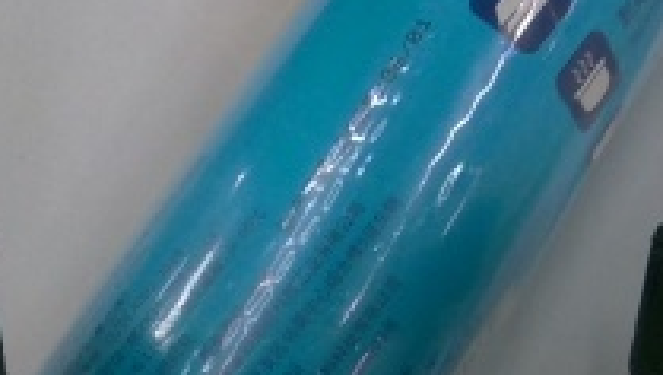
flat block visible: no
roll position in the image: (337, 243)
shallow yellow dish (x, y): not in the image
